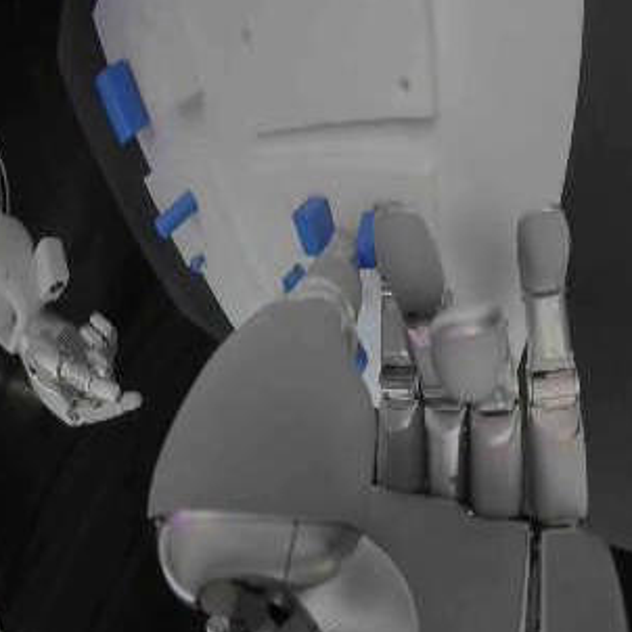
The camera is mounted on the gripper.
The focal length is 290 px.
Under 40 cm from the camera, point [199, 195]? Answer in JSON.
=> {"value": true}
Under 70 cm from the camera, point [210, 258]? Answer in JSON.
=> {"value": true}
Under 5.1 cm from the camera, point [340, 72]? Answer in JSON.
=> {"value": false}
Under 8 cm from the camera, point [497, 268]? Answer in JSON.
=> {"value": false}
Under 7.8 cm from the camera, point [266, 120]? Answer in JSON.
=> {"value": false}
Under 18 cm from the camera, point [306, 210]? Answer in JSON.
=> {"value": true}
